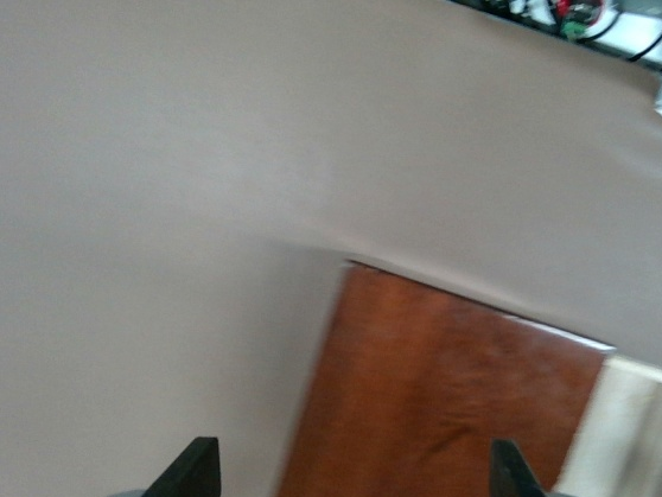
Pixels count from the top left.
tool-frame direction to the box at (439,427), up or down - Down
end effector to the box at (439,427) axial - 10 in
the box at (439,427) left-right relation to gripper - Right
